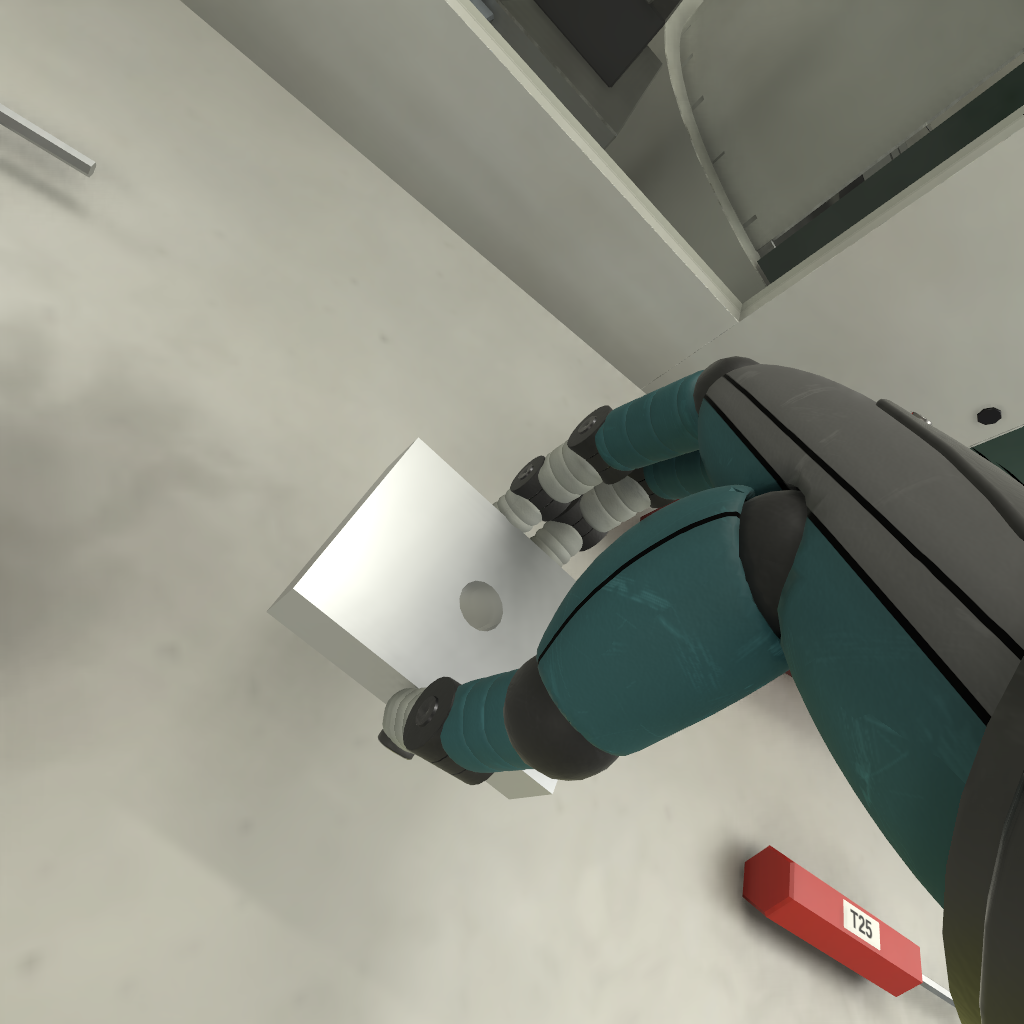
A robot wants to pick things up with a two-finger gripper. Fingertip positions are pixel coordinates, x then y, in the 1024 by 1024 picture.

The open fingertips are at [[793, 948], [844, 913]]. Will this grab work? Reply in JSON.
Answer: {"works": false, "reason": "too_narrow"}

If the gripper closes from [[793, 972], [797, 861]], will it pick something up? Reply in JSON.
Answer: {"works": true}

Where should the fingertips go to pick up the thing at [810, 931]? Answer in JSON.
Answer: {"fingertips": [[819, 991], [820, 875]]}

